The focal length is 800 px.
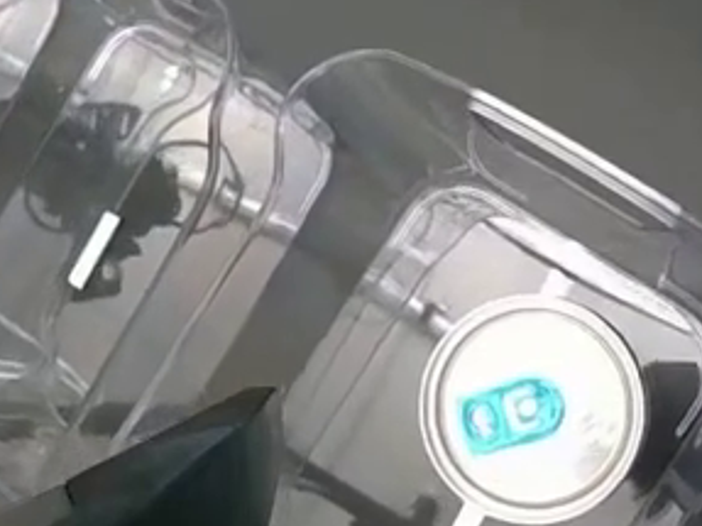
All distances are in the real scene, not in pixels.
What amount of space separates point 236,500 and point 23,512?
2.4 cm

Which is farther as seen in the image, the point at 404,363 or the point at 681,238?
the point at 404,363

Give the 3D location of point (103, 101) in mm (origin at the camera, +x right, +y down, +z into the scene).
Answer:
(-120, -79, 416)

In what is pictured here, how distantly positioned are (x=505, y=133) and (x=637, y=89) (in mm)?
109

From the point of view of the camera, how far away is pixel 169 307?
0.382 meters

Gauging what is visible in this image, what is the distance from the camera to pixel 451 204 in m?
0.336

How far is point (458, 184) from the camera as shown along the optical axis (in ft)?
1.099

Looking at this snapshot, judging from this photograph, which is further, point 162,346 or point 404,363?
point 162,346

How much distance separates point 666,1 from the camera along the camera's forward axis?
0.318m

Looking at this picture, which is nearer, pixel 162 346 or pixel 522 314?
pixel 522 314

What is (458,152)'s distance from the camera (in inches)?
11.97

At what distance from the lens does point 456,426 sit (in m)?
0.183

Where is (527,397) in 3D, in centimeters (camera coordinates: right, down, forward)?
(4.0, 3.1, 17.8)

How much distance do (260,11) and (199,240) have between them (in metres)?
0.113

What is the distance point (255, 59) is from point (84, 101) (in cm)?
9.5

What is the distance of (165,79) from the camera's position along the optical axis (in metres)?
0.403

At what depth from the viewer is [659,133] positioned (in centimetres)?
30.9
